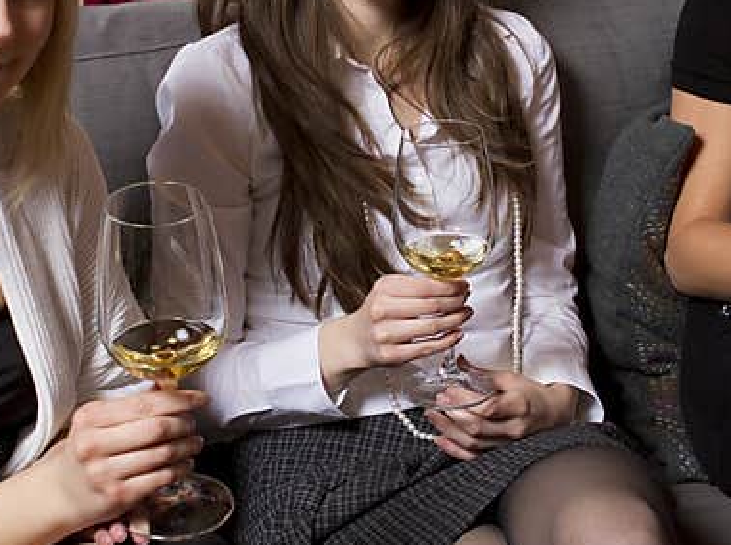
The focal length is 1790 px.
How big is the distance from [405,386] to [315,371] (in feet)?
0.36

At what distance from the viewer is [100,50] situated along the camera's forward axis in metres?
2.07

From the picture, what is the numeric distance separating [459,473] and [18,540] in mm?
497

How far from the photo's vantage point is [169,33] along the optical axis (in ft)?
6.91

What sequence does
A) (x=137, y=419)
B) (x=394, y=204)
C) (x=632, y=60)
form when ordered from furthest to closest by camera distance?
(x=632, y=60)
(x=394, y=204)
(x=137, y=419)

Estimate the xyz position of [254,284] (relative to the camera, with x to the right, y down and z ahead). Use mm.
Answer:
(-121, 13, 1952)

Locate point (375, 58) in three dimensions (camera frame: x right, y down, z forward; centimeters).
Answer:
(1, -24, 198)

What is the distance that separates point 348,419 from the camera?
6.21 feet

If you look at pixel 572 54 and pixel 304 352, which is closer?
pixel 304 352

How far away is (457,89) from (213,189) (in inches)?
12.0

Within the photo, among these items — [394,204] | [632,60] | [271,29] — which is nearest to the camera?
[394,204]

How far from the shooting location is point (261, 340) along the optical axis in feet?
6.29

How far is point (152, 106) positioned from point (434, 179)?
1.83ft

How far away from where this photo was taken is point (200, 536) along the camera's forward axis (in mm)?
1475

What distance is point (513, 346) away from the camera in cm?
196

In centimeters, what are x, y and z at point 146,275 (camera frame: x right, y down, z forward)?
(-16, 0, 132)

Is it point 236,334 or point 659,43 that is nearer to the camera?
point 236,334

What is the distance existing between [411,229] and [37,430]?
1.26ft

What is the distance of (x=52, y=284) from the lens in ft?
5.39

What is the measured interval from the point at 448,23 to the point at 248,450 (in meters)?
0.53

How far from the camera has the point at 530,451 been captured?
1.78 m

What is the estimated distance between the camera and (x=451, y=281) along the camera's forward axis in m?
1.64

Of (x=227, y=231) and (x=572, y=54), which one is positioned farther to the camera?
(x=572, y=54)
